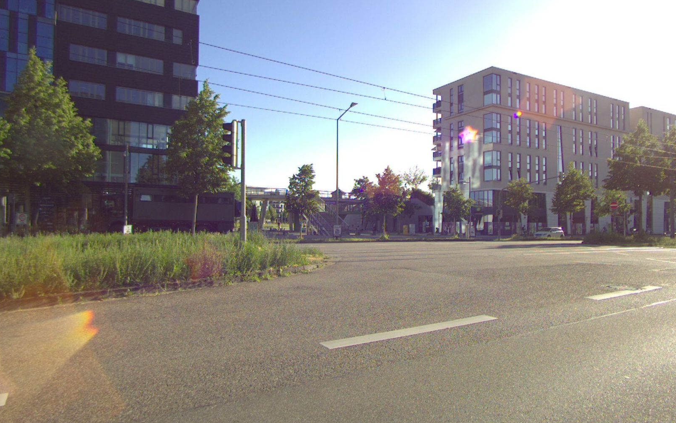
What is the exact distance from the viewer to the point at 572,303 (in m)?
7.20

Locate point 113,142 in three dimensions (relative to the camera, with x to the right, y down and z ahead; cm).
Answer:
(-2161, -632, 3875)

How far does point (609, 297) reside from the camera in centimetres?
779

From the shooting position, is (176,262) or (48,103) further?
(48,103)

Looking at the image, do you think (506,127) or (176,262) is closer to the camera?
(176,262)

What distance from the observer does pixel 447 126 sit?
73.6 m

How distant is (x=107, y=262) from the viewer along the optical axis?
7268 mm

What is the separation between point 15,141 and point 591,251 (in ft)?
94.3

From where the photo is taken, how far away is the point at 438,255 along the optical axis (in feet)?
48.6

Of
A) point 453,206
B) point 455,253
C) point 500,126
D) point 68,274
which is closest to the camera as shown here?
point 68,274

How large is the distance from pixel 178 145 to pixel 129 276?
2162 centimetres

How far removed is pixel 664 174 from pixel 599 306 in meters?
40.3

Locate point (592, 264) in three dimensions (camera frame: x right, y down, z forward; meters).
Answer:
(7.93, 1.57, 13.43)

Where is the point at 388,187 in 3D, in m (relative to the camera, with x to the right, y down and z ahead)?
(4.58, -2.11, 38.10)

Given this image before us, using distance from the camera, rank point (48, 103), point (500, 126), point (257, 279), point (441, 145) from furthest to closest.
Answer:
point (441, 145) → point (500, 126) → point (48, 103) → point (257, 279)

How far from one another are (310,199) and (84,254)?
26.8 m

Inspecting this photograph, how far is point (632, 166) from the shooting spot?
122ft

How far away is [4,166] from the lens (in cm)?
2375

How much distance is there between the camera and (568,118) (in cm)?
7607

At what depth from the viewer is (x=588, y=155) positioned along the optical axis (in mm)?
79425

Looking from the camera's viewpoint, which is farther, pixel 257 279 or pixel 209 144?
pixel 209 144

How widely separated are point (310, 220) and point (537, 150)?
42.0 metres

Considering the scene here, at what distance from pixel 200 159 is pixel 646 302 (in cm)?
2604
